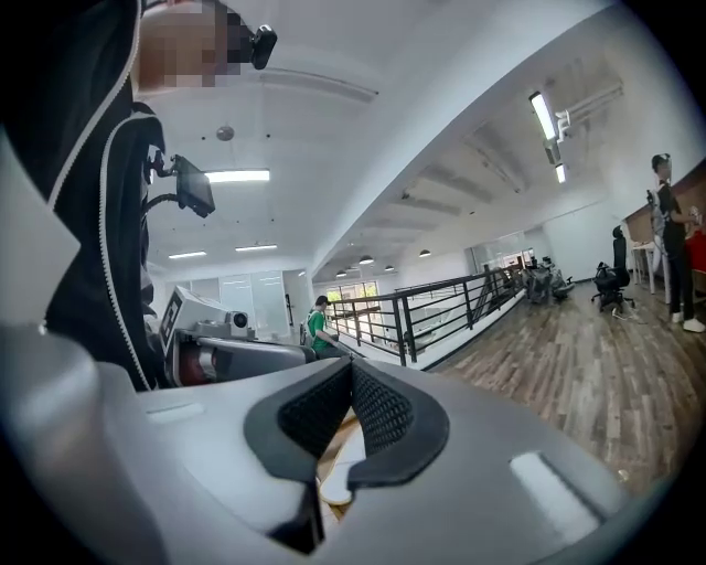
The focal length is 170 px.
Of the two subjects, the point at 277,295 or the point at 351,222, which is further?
the point at 277,295

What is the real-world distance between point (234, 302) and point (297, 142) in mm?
5065

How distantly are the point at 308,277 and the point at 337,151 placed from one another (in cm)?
417.6

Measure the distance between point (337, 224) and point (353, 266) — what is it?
3671 millimetres

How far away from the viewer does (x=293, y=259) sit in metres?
5.748

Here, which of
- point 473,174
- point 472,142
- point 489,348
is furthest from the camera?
point 473,174

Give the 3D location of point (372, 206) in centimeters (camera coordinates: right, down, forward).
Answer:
(24.0, -86.6, 201.4)

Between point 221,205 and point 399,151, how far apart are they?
4065 mm

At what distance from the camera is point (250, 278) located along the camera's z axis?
5.136 metres

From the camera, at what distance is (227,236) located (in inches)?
184.06

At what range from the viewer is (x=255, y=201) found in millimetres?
3461

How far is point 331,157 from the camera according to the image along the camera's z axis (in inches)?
104.20

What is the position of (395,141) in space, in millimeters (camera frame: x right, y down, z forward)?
(436, -1382, 1426)

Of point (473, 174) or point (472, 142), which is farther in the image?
point (473, 174)

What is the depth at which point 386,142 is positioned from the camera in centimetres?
155.5

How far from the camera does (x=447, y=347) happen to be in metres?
2.086

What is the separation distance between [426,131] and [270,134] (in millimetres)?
2268

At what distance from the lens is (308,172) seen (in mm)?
2948

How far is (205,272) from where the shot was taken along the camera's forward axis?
15.215ft

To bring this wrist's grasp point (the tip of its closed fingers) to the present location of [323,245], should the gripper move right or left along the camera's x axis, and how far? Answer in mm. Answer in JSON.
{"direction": "left", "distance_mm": 764}

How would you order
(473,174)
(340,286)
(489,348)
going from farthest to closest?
(340,286) → (473,174) → (489,348)

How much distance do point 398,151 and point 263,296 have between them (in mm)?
5498

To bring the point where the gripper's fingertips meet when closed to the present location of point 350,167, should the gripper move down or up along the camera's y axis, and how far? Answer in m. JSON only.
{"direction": "up", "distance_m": 1.813}

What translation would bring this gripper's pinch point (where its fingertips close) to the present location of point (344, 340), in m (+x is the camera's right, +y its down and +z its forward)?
(-0.176, 1.335, 3.287)

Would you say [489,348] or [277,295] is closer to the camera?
[489,348]

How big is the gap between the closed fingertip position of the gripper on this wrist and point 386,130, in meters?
2.234

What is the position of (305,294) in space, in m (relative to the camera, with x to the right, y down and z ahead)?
(-1.729, 0.677, 5.795)
